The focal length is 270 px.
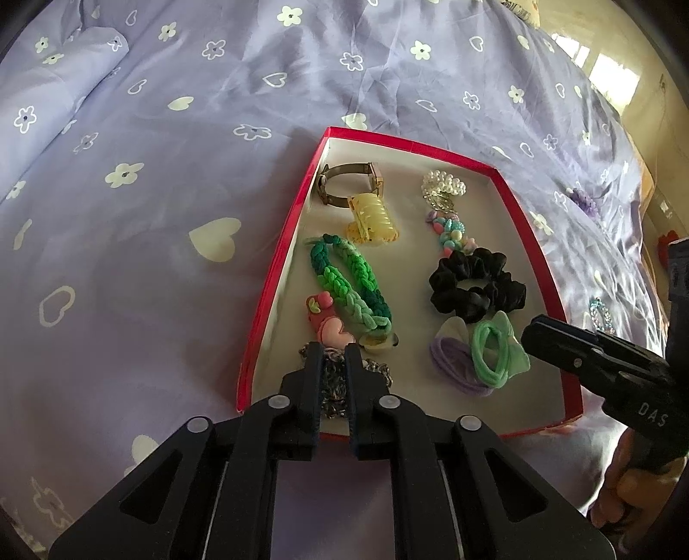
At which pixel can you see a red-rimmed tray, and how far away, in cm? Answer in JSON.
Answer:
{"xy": [275, 284], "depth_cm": 14.4}

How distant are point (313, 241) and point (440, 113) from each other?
344 mm

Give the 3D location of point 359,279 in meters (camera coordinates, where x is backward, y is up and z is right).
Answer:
(-0.165, 0.003, 0.017)

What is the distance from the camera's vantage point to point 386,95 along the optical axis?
338 millimetres

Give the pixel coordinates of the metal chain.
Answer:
(333, 379)

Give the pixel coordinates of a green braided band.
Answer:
(349, 280)

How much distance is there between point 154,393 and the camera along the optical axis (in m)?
0.103

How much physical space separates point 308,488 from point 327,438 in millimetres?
27

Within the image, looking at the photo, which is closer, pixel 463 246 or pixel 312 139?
pixel 463 246

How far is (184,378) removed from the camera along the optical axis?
0.114 m

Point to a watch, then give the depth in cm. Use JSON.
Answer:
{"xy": [349, 181], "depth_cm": 24.0}

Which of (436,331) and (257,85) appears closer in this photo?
(436,331)

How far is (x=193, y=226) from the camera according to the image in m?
0.169

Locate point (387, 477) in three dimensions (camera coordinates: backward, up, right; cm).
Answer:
(-9.5, -8.8, 2.5)

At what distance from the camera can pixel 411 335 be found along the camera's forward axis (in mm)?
157

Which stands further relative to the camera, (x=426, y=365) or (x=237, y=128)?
(x=237, y=128)

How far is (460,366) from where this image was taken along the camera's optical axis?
13.2 centimetres

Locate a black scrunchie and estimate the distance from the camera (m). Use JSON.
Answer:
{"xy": [473, 284], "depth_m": 0.177}

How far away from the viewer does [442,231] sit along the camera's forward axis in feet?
0.687

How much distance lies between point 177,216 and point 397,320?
17.3cm

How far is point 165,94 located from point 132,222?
0.270 meters

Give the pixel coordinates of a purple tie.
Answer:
(452, 366)

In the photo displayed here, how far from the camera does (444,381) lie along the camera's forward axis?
0.140 metres
